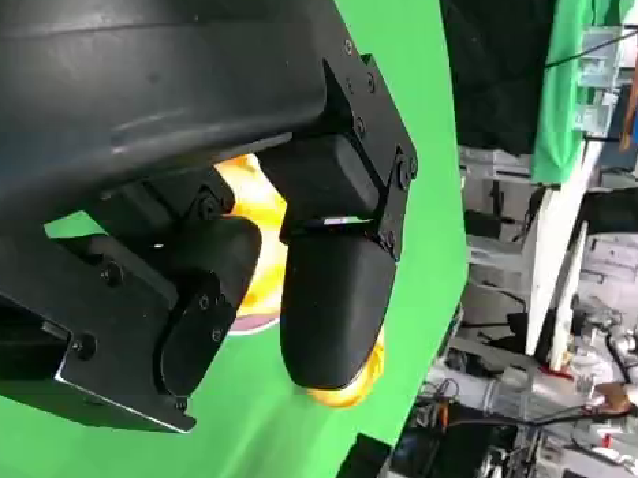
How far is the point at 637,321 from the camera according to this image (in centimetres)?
414.0

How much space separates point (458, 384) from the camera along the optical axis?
2766 mm

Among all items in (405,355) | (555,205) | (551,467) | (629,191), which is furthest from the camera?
(629,191)

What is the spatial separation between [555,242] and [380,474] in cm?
124.8

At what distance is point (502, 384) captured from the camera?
2.680m

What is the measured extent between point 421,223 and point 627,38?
0.599m

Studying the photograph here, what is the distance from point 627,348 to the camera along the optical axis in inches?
92.53

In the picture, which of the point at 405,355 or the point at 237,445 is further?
the point at 405,355

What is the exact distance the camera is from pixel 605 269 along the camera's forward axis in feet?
14.084

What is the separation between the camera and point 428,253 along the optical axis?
0.656 m

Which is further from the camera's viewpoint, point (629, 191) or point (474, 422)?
point (629, 191)

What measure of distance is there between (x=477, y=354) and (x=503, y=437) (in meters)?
0.510

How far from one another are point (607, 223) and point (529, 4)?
2.680m

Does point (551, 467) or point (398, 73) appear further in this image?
point (551, 467)

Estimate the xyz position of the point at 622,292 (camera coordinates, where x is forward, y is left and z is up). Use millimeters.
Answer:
(4216, -2440, -436)

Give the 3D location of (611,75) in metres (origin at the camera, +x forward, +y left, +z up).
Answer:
(0.906, -0.496, 0.278)

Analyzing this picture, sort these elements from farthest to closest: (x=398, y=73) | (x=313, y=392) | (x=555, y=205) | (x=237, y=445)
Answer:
(x=555, y=205)
(x=398, y=73)
(x=313, y=392)
(x=237, y=445)

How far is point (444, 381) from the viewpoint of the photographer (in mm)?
2799

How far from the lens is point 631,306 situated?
4.166 meters

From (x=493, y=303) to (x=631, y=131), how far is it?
2.788m

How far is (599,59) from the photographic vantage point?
2.918ft

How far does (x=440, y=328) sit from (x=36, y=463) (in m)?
0.607

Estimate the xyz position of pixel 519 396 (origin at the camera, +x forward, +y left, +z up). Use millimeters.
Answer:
(2620, -1004, -794)
